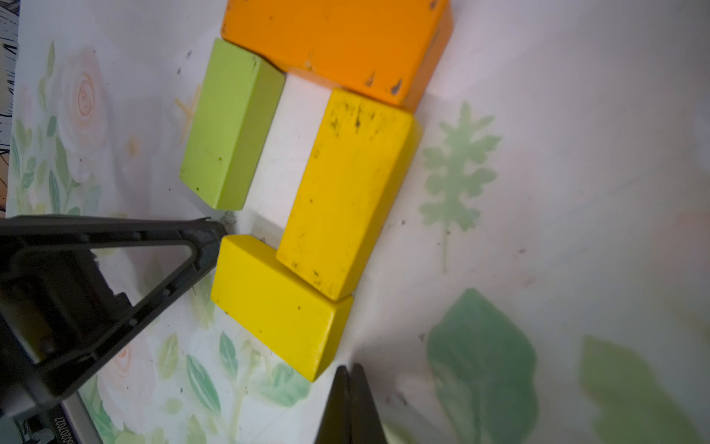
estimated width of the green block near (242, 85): 3 centimeters
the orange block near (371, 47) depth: 7 centimeters
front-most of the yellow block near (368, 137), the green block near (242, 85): the yellow block
